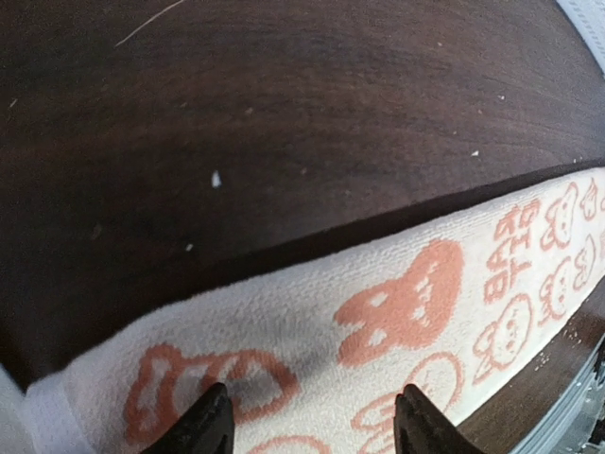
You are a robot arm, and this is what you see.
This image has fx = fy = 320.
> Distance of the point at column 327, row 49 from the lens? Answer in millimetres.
101 mm
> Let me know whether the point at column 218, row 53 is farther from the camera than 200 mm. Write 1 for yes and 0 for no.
0
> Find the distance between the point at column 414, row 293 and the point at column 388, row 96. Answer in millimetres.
78 mm
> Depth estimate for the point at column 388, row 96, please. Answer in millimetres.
114 mm
